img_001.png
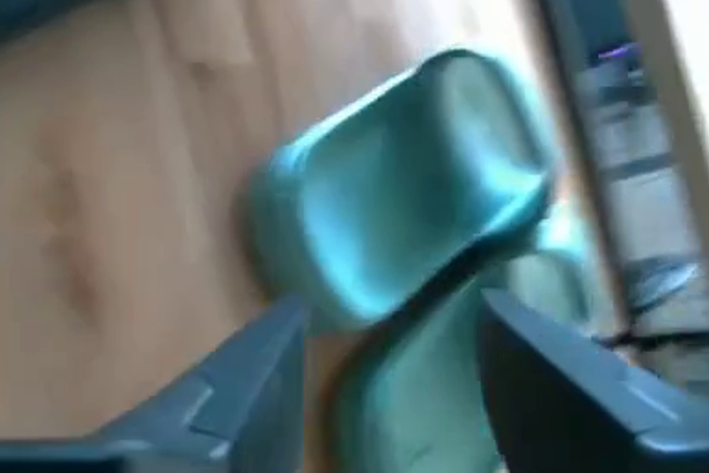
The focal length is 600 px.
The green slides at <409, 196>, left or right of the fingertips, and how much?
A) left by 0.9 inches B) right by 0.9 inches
B)
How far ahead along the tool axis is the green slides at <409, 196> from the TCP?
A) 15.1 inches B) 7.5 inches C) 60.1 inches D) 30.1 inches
B)
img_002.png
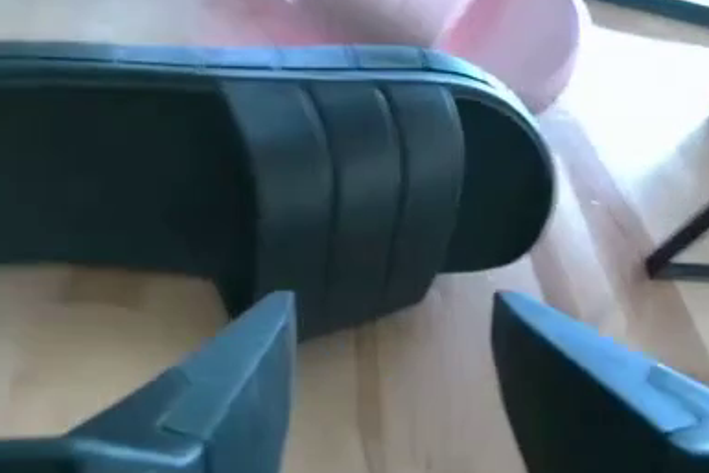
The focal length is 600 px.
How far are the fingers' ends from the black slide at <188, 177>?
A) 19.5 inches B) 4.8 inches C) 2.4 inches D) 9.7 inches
B)
